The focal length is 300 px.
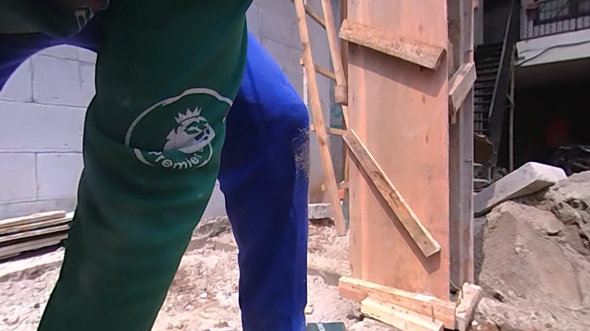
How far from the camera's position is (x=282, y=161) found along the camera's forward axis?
0.413 m

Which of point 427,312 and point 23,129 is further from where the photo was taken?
point 23,129

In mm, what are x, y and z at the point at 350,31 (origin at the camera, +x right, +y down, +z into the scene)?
(170, -414, 930)

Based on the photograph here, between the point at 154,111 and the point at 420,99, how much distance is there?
0.795 meters

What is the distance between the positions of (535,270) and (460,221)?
0.378m

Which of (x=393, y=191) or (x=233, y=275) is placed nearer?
(x=393, y=191)

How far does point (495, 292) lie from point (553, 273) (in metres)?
0.237

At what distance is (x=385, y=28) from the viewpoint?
875mm

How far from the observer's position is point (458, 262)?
41.16 inches

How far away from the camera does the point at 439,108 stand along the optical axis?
2.657 feet

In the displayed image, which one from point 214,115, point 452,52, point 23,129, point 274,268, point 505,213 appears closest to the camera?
point 214,115

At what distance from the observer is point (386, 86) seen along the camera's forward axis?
908mm

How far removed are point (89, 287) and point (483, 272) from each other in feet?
4.714

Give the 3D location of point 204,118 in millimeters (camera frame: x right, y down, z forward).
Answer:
(-61, -32, 204)

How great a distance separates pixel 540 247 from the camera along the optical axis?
1226mm

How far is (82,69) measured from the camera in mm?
1318

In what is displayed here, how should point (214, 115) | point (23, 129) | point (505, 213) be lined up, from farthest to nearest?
point (505, 213), point (23, 129), point (214, 115)

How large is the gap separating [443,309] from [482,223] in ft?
2.625

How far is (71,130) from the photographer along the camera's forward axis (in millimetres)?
1322

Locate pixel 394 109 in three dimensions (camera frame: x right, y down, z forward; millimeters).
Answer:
(299, -168, 904)

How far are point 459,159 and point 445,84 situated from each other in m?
0.343

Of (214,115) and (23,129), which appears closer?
(214,115)

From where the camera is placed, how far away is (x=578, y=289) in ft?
3.459
